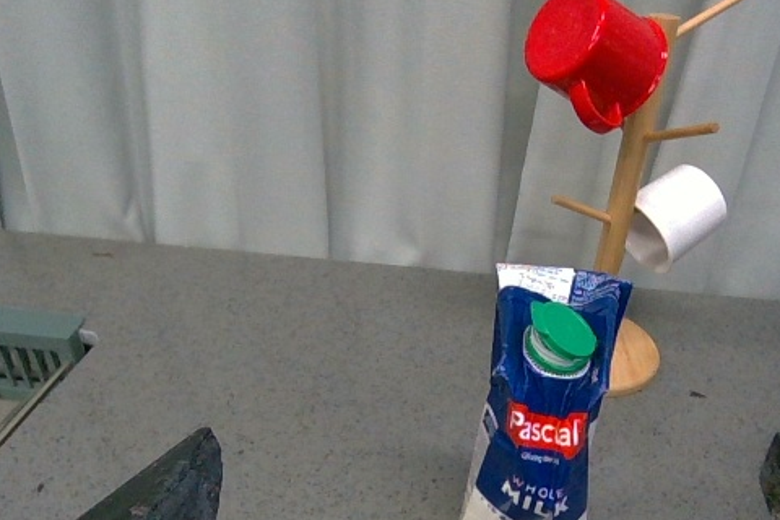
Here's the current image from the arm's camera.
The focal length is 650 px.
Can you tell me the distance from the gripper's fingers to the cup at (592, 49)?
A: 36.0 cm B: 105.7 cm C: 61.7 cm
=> A
